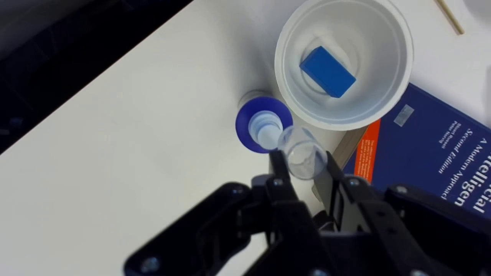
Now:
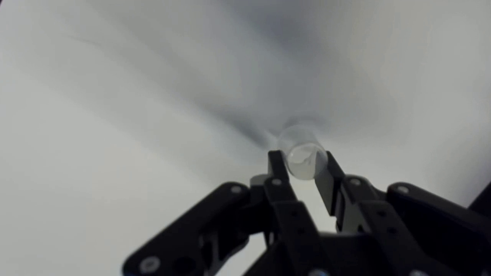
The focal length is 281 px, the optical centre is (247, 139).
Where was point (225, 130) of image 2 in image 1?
[164, 177]
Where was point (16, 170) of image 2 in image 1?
[46, 166]
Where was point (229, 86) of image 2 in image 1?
[172, 157]
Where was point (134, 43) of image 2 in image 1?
[132, 125]
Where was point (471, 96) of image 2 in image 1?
hidden
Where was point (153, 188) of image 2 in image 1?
[118, 195]
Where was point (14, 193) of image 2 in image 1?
[39, 177]
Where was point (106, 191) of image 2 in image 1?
[91, 190]
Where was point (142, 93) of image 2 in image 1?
[128, 148]
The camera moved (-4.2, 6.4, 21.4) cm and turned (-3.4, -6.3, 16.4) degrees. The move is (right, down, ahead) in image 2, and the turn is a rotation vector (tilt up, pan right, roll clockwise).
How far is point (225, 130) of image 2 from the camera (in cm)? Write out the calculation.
In image 1: (164, 177)
Lens distortion: small
With the camera's turn undone = (164, 177) rotated by (3.4, 6.3, -16.4) degrees = (208, 176)
Parallax in y = 176 − 130 = 46 px
Pixels from centre = 176 − 139 = 37 px
Depth = (focal length × move down − pixels from centre × move ahead) ÷ parallax = (281 × 6.4 − 37 × 21.4) ÷ 46 = (1798.4 − 791.8) ÷ 46 = 1006.6 ÷ 46 = 21.9 cm
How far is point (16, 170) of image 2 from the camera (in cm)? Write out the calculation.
In image 1: (46, 166)
Lens distortion: small
With the camera's turn undone = (46, 166) rotated by (3.4, 6.3, -16.4) degrees = (103, 196)
Parallax in x = 103 − 16 = 87 px
Pixels from centre = 103 − 247 = -144 px
Depth = (focal length × move right − pixels from centre × move ahead) ÷ parallax = (281 × (-4.2) − (-144) × 21.4) ÷ 87 = (-1180.2 − (-3081.6)) ÷ 87 = 1901.4 ÷ 87 = 21.9 cm
